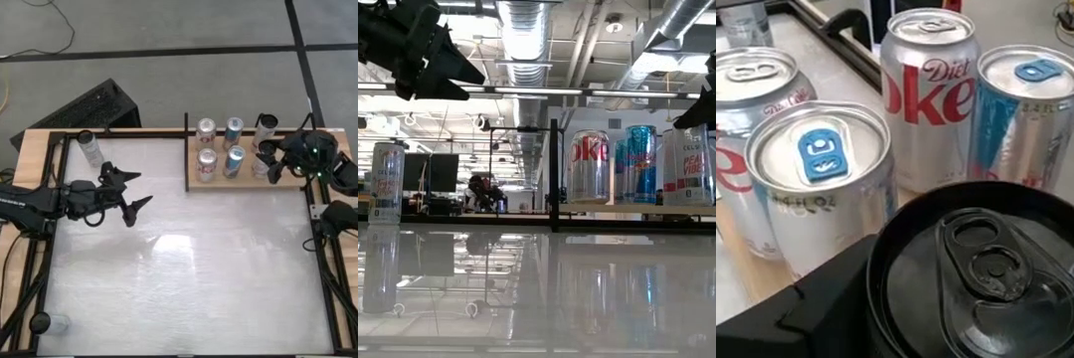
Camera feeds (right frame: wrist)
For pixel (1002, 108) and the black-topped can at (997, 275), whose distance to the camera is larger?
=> pixel (1002, 108)
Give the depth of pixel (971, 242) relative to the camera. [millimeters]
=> 90 mm
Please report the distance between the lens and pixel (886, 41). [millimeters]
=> 260 mm
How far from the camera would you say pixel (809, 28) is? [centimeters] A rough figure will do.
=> 68 cm
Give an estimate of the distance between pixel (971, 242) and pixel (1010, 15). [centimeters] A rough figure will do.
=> 297 cm
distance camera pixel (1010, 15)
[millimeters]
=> 2723 mm
